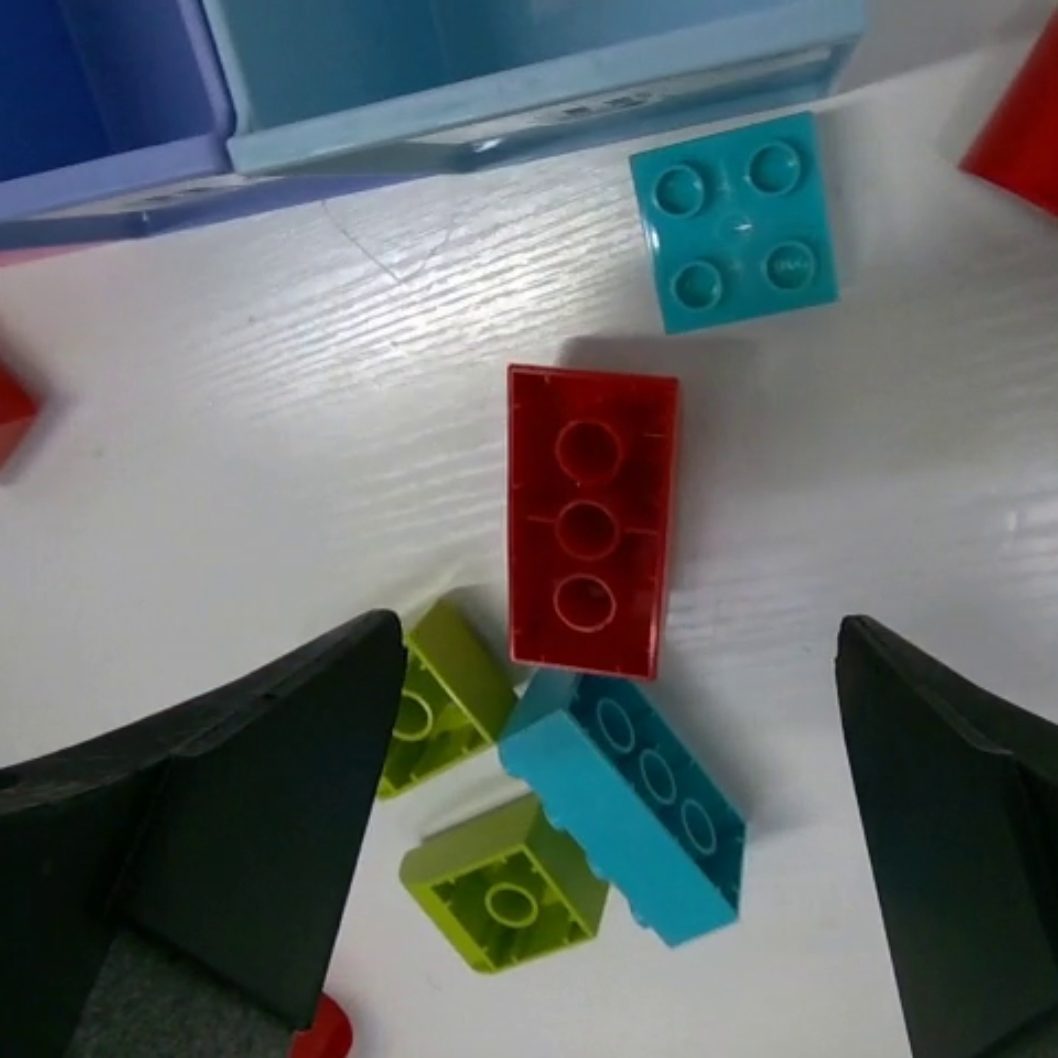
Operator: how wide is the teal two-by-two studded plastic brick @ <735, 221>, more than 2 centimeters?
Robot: yes
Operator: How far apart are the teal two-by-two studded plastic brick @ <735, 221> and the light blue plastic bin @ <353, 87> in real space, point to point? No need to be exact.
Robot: about 6 centimeters
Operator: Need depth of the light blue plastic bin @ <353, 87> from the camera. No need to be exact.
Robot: about 13 centimeters
